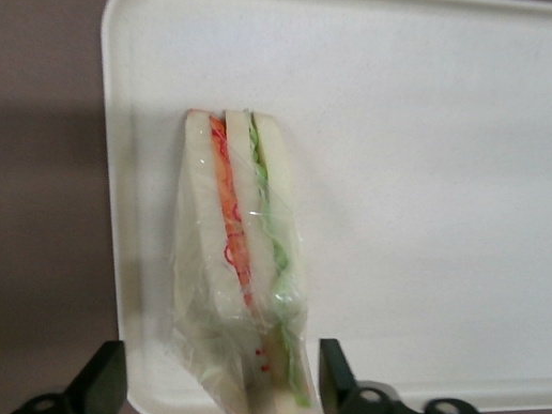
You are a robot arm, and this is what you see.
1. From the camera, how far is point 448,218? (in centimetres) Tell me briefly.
From the lens, point 448,218 is about 26.1 centimetres away.
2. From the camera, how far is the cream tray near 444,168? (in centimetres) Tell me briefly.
From the lens, the cream tray near 444,168 is about 25.1 centimetres away.
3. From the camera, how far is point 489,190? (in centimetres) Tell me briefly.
From the lens, point 489,190 is about 25.9 centimetres away.
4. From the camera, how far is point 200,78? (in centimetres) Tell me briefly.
From the lens, point 200,78 is about 21.9 centimetres away.
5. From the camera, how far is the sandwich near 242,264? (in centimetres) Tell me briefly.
From the lens, the sandwich near 242,264 is about 18.3 centimetres away.
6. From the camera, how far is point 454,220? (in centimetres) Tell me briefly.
From the lens, point 454,220 is about 26.2 centimetres away.
